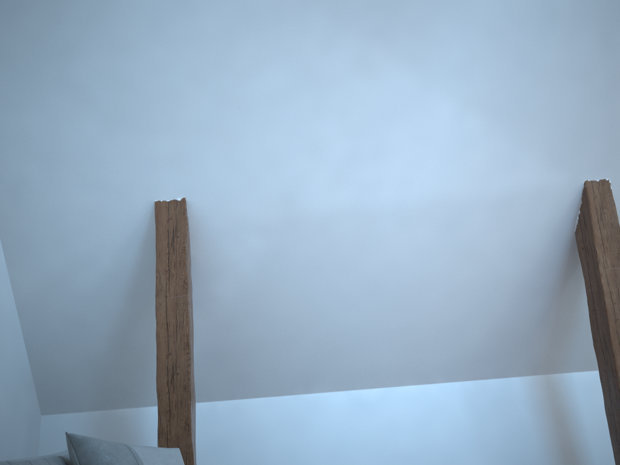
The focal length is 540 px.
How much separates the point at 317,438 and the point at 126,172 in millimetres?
1780

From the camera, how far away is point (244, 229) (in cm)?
273

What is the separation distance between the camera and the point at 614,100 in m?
2.70

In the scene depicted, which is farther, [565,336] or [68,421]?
[565,336]

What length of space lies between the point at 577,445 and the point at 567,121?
6.13 ft

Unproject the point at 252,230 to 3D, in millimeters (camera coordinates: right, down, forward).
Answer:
(-294, -8, 2734)

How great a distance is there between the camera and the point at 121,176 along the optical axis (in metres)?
2.57

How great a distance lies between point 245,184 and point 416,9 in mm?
1136

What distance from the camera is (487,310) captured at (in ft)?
10.0

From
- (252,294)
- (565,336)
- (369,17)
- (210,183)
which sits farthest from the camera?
(565,336)

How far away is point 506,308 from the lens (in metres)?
3.06

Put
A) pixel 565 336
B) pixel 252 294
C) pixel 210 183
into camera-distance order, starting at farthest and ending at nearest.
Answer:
pixel 565 336, pixel 252 294, pixel 210 183

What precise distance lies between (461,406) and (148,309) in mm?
1872

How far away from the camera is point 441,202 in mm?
2790

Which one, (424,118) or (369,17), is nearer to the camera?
(369,17)

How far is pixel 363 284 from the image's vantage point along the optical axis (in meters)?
2.91

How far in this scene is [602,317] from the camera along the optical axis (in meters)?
2.74

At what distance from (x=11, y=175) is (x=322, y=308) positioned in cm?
167

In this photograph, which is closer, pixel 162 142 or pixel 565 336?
pixel 162 142

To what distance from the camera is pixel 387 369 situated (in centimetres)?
312

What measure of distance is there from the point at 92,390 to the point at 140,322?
1.67 feet

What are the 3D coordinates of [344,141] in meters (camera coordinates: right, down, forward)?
(0.17, -0.44, 2.63)

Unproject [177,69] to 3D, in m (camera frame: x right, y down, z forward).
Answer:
(-0.60, -0.74, 2.43)
